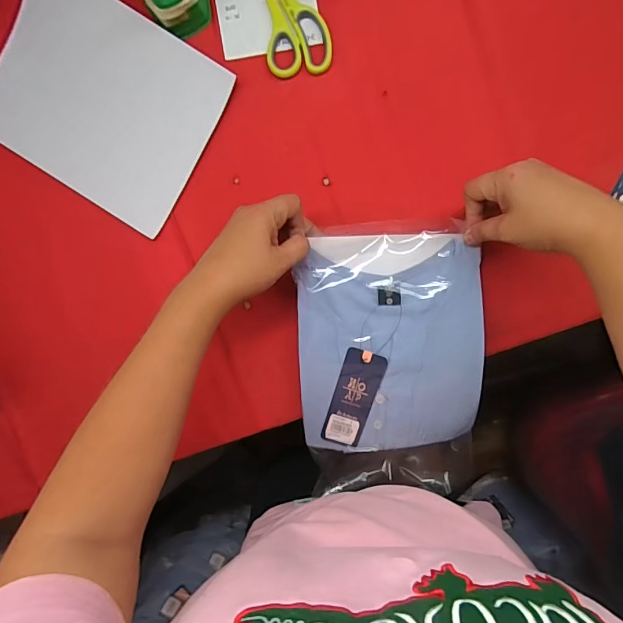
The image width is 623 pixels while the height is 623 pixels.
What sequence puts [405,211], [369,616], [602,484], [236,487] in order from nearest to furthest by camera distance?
[369,616]
[405,211]
[602,484]
[236,487]

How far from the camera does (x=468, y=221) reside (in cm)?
44.1

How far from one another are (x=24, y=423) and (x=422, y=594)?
52.4 cm

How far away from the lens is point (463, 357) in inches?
17.52

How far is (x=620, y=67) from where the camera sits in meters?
0.462

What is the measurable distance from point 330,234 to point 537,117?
26.9cm

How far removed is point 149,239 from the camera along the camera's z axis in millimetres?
506

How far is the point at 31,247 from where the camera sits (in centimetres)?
51.0

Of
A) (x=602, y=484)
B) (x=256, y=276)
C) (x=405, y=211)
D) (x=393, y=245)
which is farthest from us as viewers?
(x=602, y=484)

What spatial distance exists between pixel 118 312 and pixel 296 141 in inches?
11.56

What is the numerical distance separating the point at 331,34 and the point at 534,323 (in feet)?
1.301

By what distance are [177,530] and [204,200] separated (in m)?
0.969

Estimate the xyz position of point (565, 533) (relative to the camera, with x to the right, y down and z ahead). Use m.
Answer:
(0.658, 0.577, 0.990)

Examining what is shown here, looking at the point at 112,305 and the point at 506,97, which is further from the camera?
the point at 112,305

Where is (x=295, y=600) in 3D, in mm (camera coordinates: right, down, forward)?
(-9, 166, 223)

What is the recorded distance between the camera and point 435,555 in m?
0.263

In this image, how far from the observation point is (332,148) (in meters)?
0.493

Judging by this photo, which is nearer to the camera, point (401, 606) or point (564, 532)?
point (401, 606)

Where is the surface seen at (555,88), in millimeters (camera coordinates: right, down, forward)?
(270, -243, 468)

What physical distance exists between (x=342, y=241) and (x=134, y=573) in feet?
1.161

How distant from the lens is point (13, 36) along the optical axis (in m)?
0.525

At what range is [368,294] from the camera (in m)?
0.449

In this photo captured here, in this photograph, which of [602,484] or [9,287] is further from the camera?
[602,484]
